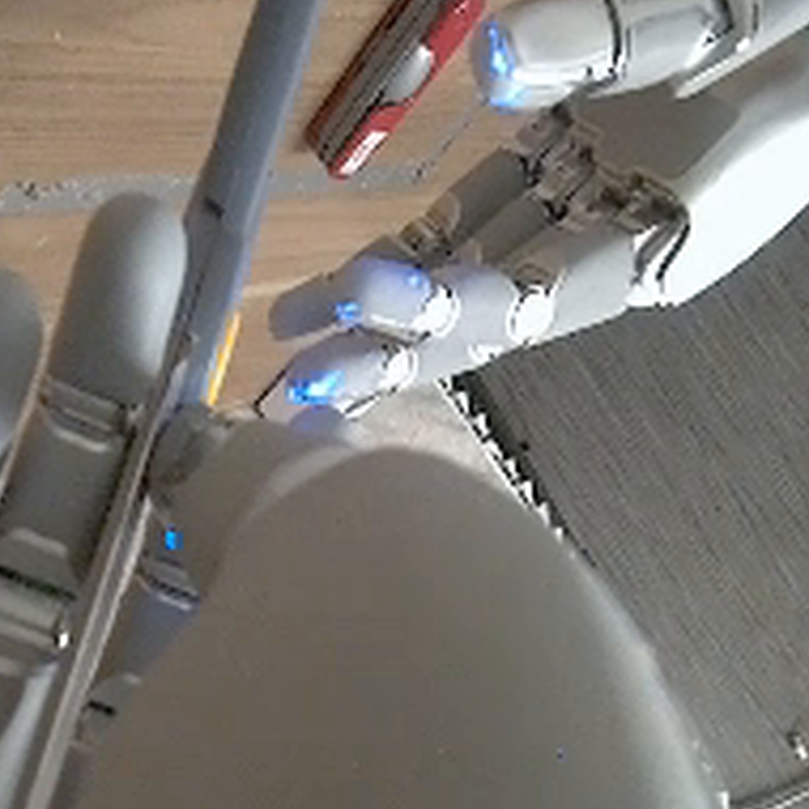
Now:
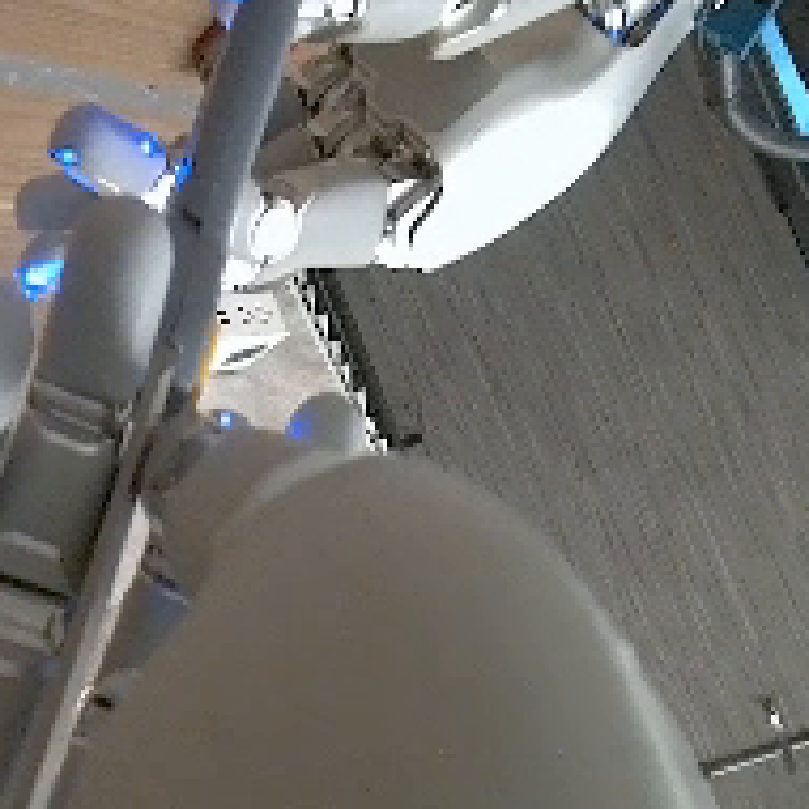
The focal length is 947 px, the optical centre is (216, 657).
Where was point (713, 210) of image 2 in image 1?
out of view
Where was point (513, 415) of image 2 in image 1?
[623, 405]
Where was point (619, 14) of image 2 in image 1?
out of view
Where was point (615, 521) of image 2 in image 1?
[750, 496]
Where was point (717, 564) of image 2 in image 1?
out of view
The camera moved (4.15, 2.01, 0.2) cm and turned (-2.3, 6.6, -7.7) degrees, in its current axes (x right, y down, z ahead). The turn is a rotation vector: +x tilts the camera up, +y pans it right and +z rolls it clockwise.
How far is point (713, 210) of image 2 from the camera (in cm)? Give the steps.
Same point in image 1: out of view, so can't triangulate
Depth ≈ 190.0 cm
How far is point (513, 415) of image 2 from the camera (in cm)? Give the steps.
Same point in image 1: (623, 405)
Lens distortion: small, but non-square pixels can throw off triangulation
Depth ≈ 219.3 cm
